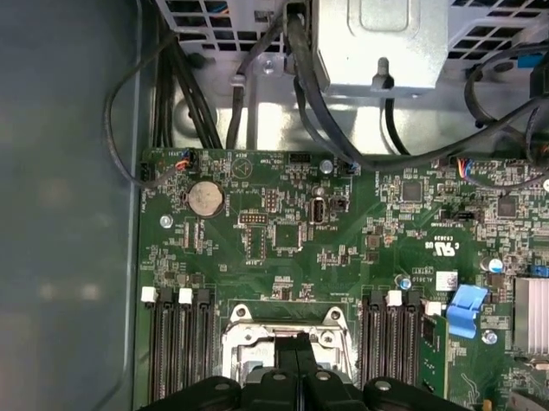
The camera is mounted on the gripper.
1. please estimate depth for pixel <94, 397>
(in inches) No need to be exact.
6 inches
2. Estimate the camera's range to pixel <143, 41>. (in inches) No need to be exact.
8 inches
3. Of the two, pixel <81, 131> and pixel <471, 202>, which is closest to the camera?
pixel <81, 131>
4. Find the distance between pixel <388, 390> and the camera. (in inches) No need to be exact.
4 inches
5. How far is pixel <388, 390> from pixel <143, 41>, in inches? No need to be exact.
8 inches
6. Is pixel <50, 112> in front of pixel <451, 29>, as seen from the camera? True or false?
true
